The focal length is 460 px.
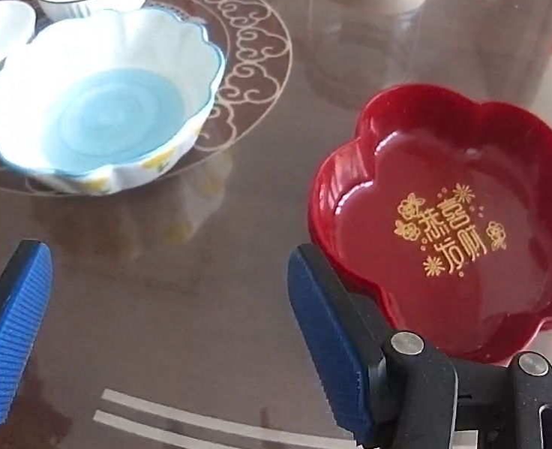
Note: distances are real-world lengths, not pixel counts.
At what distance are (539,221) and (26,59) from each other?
386mm

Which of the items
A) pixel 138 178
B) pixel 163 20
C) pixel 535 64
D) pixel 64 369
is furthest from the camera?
pixel 535 64

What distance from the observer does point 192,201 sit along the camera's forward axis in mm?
296

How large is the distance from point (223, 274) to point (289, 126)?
4.91 inches

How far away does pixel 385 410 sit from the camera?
0.258 ft

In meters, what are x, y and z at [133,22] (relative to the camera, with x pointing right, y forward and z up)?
(-0.111, 0.332, 0.160)

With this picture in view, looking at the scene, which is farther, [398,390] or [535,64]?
[535,64]

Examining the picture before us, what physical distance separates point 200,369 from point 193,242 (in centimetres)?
8.0

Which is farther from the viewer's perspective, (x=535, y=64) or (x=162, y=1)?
(x=162, y=1)

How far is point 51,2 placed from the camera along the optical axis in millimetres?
327

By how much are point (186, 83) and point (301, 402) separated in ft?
0.770

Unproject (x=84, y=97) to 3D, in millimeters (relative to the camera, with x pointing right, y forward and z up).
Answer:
(-149, 330, 98)

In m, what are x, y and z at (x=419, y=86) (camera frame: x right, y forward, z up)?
(0.095, 0.278, 0.082)

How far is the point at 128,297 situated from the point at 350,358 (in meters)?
0.197

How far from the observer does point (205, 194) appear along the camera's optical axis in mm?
298

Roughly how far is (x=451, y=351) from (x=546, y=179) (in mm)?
125

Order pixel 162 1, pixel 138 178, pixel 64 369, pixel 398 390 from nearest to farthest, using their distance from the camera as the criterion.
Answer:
pixel 398 390
pixel 64 369
pixel 138 178
pixel 162 1

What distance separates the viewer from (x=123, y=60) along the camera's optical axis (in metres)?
0.346

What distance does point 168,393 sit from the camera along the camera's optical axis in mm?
230

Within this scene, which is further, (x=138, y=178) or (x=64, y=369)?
(x=138, y=178)

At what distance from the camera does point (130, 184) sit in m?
0.275

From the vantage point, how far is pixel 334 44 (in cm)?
38.7

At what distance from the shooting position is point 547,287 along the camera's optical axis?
0.242 metres
